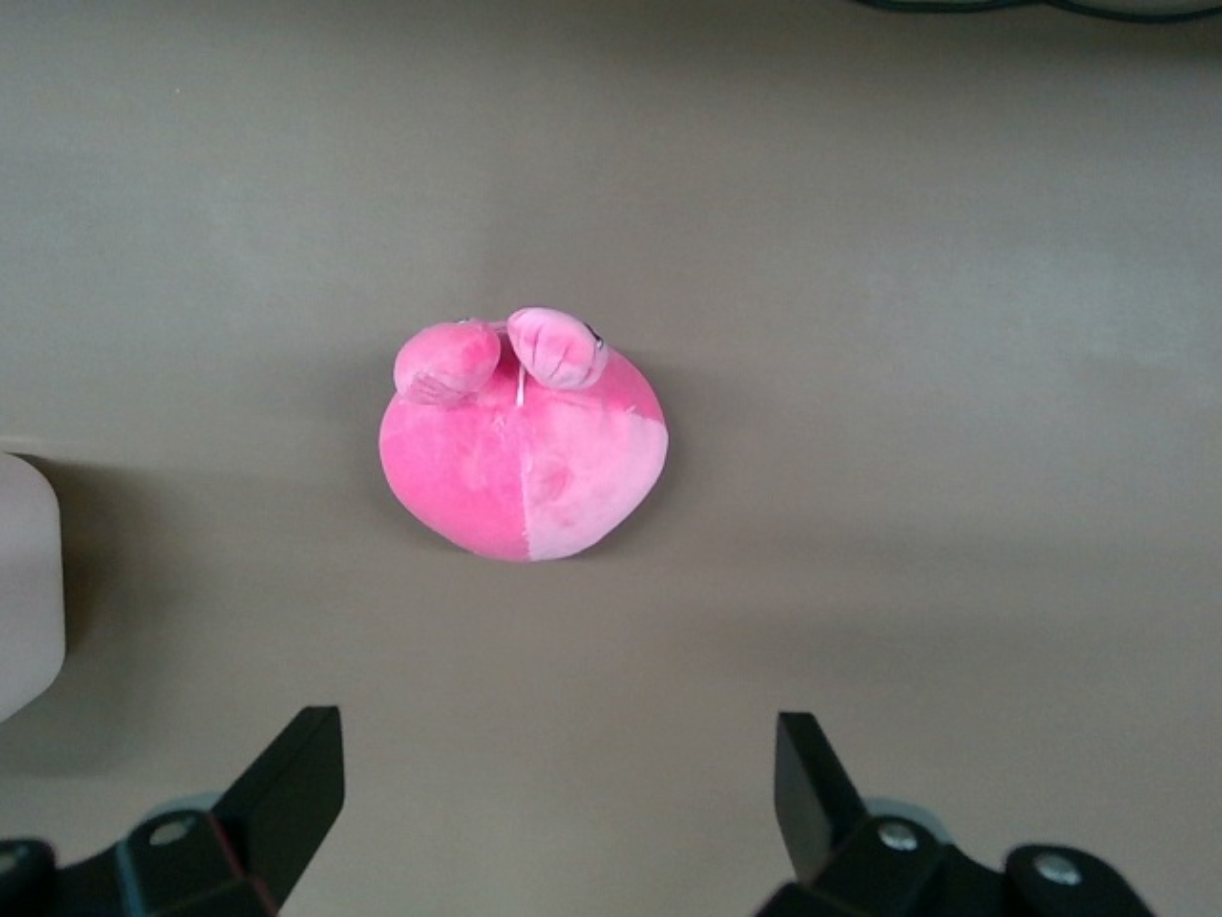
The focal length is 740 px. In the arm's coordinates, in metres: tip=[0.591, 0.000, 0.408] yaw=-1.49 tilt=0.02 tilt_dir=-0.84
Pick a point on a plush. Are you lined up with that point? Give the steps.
Plush: pixel (524, 430)
Going straight down, the gripper lands at: (587, 506)
Offset right in the image: about -0.035 m
Offset up in the image: about 0.050 m
Image right, in the arm's axes = (cos(yaw), sin(yaw)) = (cos(-1.49), sin(-1.49)) = (0.081, -0.997)
Image up, in the arm's axes = (-sin(yaw), cos(yaw)) = (0.997, 0.081)
Move = offset right * image right + offset up * image up = -0.035 * (0.081, -0.997) + 0.050 * (0.997, 0.081) = (0.047, 0.039) m
Goal = tip + move = (0.591, 0.000) + (0.047, 0.039) = (0.638, 0.039) m
Length of the move = sqrt(0.047^2 + 0.039^2) = 0.061 m
Lined up (within 0.02 m)? 0.061 >= 0.02, so no
